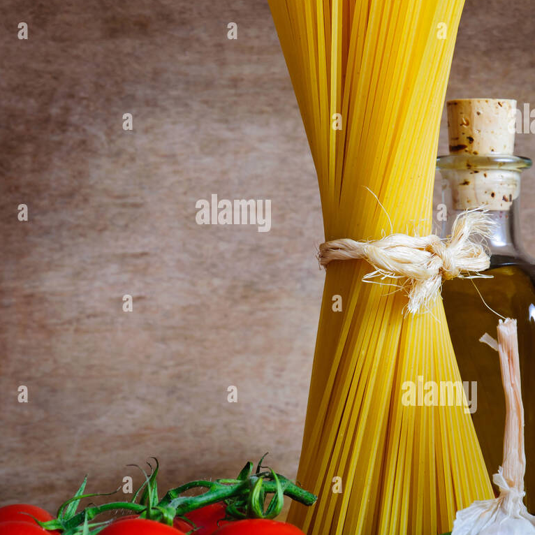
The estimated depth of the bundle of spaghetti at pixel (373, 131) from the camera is 0.466 m.
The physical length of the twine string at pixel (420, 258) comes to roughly 0.057 m.
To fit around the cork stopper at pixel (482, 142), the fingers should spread 0.023 m.
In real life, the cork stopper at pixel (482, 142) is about 0.040 m long.
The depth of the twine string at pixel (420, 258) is 0.451 m.
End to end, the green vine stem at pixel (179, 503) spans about 0.092 m.
